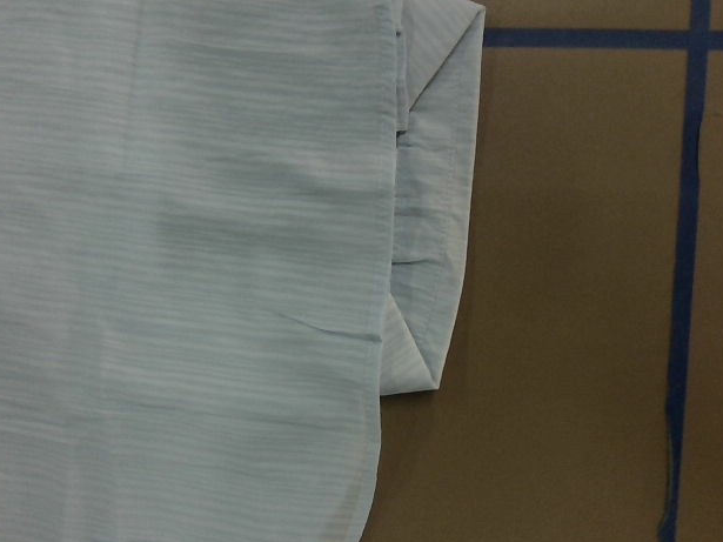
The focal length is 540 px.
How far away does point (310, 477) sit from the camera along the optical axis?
0.972 ft

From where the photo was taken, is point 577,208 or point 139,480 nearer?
point 577,208

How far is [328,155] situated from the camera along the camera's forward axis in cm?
29.0

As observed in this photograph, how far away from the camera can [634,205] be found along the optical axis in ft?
0.914

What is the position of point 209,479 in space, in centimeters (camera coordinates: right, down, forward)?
(-8.4, 11.5, 30.1)

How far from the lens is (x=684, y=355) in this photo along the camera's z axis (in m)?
0.277

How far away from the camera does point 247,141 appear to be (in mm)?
294

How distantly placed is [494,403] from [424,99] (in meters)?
0.165

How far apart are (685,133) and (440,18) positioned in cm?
13.9

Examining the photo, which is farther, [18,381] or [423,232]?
[18,381]

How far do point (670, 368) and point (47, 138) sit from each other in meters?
0.358

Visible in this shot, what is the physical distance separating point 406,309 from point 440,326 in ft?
0.065

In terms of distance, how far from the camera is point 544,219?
0.927ft

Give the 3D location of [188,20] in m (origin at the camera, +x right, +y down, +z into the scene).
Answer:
(-0.094, -0.136, 0.296)

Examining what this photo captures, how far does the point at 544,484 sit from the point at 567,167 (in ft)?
0.546

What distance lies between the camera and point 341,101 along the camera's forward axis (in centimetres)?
28.9

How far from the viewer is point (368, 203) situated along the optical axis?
0.288 m

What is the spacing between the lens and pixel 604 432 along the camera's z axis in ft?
0.924

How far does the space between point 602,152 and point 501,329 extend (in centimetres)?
10.5

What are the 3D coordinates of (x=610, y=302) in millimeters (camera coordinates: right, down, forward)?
(129, 16, 280)
